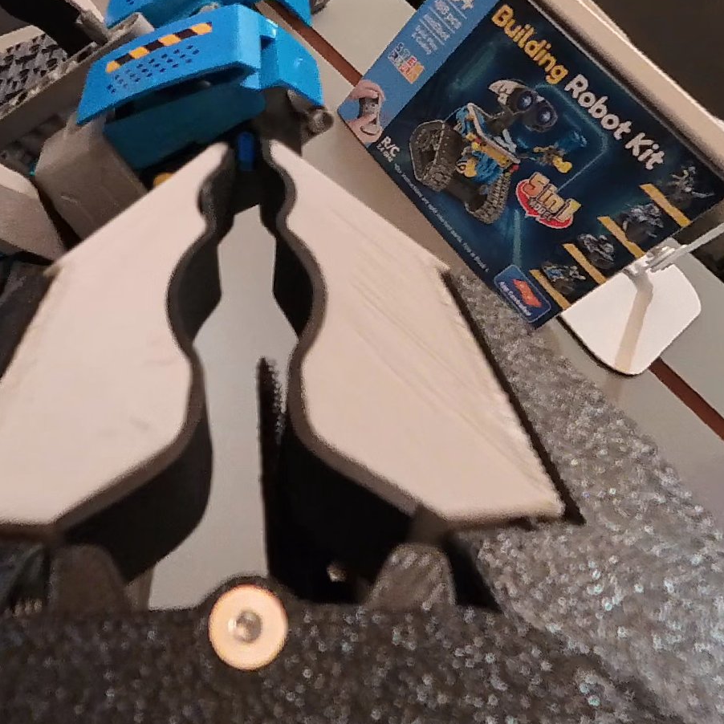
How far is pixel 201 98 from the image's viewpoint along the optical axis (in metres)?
0.127

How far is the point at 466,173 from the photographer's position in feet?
1.246

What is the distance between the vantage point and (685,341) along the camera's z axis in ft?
1.598

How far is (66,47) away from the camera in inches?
6.71

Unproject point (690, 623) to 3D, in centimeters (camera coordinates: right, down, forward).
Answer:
(2.7, 2.1, 6.7)

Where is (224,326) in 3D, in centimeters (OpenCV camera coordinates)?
(-6.2, -1.7, 28.3)

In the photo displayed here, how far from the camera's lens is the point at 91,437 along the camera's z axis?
0.233ft

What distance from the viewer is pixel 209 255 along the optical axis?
0.325 ft

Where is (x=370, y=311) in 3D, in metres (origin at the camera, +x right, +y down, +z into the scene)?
(0.000, -0.008, 0.090)

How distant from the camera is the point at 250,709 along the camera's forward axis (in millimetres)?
54

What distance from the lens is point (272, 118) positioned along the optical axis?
13.7 centimetres

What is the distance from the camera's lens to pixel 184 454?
72 mm
